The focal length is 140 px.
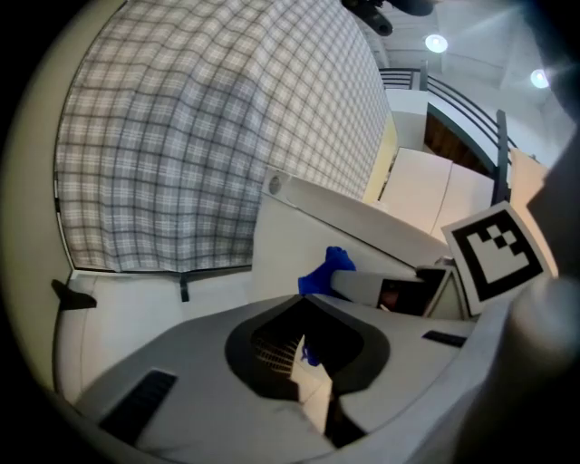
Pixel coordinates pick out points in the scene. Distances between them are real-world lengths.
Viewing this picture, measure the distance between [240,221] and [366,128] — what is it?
1.146 meters

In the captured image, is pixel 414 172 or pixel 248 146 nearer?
pixel 248 146

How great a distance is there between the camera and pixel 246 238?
55.6 centimetres

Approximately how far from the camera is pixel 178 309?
32.8 centimetres

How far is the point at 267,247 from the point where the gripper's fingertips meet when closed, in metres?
0.281

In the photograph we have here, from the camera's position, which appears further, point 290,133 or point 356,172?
point 356,172

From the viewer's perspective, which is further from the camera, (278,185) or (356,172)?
(356,172)

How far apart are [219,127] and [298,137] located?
32.7cm

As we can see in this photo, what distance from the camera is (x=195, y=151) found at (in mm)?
321

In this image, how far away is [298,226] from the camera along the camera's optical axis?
304 mm

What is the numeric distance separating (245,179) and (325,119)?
1.715ft

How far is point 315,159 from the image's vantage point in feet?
2.155

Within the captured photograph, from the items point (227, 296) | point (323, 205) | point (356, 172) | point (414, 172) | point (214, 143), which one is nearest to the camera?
point (323, 205)

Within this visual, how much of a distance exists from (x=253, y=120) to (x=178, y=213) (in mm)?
387

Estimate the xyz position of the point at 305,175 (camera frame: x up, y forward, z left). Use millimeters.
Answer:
(276, 657, -52)

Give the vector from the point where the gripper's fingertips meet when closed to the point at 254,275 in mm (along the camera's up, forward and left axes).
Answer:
(-99, 323, 146)

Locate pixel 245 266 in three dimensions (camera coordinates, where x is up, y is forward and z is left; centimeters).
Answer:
(-17.7, 62.6, 24.3)

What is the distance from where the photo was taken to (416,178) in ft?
4.780

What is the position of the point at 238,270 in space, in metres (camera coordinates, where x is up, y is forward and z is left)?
(-0.192, 0.609, 0.270)

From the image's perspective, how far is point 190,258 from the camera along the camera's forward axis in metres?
0.415

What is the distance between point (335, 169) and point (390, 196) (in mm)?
1427

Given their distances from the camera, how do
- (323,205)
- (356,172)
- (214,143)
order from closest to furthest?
1. (323,205)
2. (214,143)
3. (356,172)

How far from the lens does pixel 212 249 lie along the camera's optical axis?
480 mm

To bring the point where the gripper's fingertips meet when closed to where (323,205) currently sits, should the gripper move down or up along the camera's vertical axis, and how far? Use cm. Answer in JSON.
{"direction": "up", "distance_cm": 10.2}

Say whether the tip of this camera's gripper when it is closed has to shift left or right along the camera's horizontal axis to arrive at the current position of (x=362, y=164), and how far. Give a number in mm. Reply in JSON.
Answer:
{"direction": "right", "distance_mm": 568}

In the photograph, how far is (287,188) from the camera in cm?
30.9

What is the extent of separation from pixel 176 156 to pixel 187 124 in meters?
0.097
